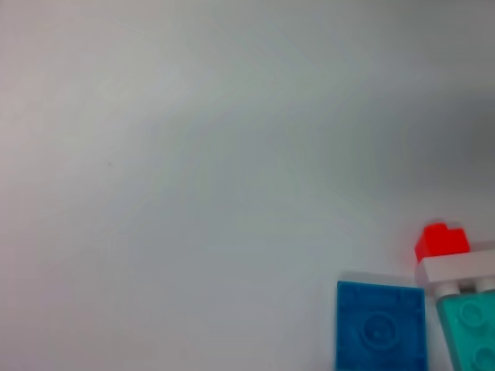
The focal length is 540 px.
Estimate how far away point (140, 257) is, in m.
0.22
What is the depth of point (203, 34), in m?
0.28
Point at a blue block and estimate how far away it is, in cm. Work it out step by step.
Position in the image: (381, 330)
Edge pixels: (335, 331), (425, 333)
Size in pixels = √((425 - 335)² + (333 - 331)²) = 90 px
Actual size ≈ 3.1 cm
Depth = focal length · actual size / size in pixels = 540 · 3.1 / 90 = 18.6 cm
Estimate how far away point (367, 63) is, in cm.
26.7
